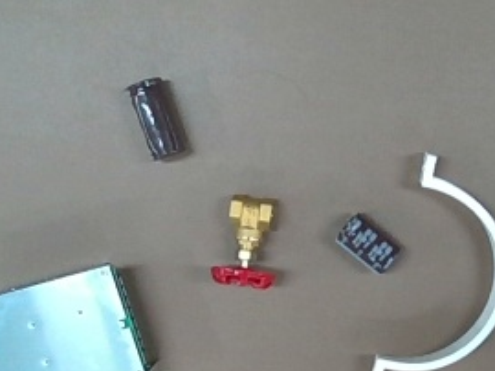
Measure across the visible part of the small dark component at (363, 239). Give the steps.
Actual span ~ 5.0 cm
Edges: (344, 224), (393, 263)
Span in the image = sqrt((393 - 344)**2 + (263 - 224)**2) = 63 px
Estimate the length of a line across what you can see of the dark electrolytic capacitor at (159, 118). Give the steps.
Actual span ~ 6.2 cm
Edges: (144, 81), (175, 156)
Span in the image = sqrt((175 - 144)**2 + (156 - 81)**2) = 81 px
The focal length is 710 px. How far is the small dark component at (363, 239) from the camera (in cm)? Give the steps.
Distance from the camera = focal length * actual span / span in the image = 710 * 5.0 / 63 = 56.3 cm
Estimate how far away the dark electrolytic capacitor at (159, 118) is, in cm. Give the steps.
Distance from the camera = focal length * actual span / span in the image = 710 * 6.2 / 81 = 54.3 cm
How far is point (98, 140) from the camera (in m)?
0.589
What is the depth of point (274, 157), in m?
0.586
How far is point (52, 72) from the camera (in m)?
0.579
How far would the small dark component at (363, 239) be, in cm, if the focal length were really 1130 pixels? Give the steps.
Distance from the camera = focal length * actual span / span in the image = 1130 * 5.0 / 63 = 89.7 cm
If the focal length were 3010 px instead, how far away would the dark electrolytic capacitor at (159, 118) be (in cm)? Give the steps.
Distance from the camera = focal length * actual span / span in the image = 3010 * 6.2 / 81 = 230.4 cm
